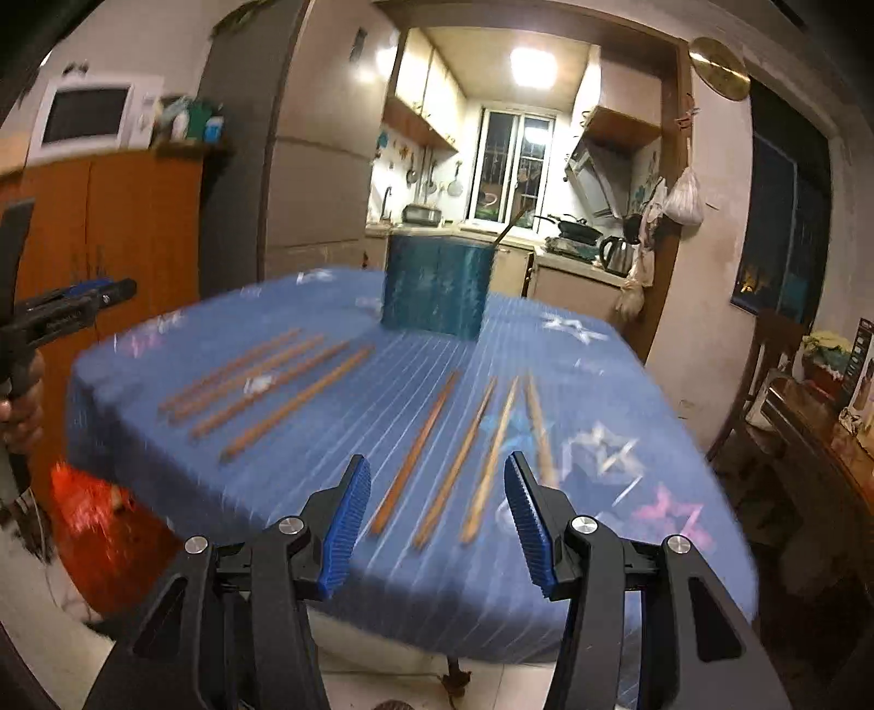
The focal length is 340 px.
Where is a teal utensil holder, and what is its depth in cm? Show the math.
Pixel: (437, 284)
Opposite edges: (385, 274), (488, 289)
Span in the image = √((488 − 385)² + (289 − 274)²) = 104 px
Physical span ≈ 14.5 cm
Depth = focal length × physical span ÷ span in the image = 340 × 14.5 ÷ 104 = 47.4 cm
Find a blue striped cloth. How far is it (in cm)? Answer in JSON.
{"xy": [491, 596], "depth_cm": 14.3}
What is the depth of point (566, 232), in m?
2.009
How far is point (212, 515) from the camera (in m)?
0.179
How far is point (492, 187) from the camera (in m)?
3.204
